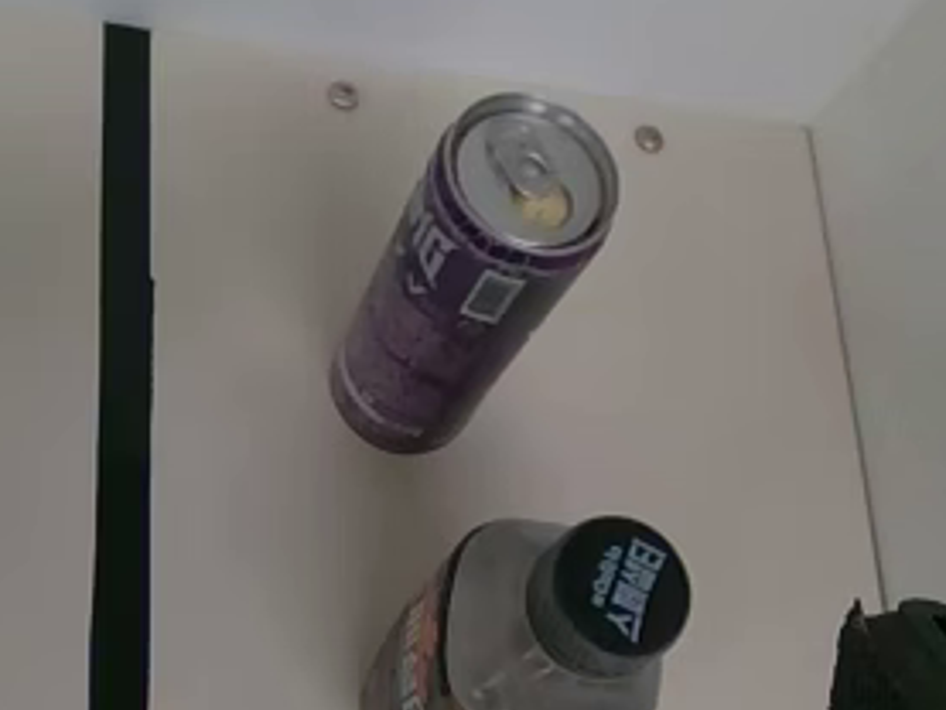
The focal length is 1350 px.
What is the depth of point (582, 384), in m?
0.555
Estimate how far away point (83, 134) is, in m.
0.520
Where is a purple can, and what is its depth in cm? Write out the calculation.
Position in the image: (517, 192)
Endpoints: (392, 233), (541, 316)
Apparent span = √((541 - 392)² + (316 - 233)²) = 171 px
True span ≈ 5.3 cm
Depth = focal length × true span / apparent span = 1350 × 5.3 / 171 = 41.8 cm
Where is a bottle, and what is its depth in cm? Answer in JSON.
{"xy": [517, 670], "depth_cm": 36.1}
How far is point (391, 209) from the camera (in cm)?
55.2
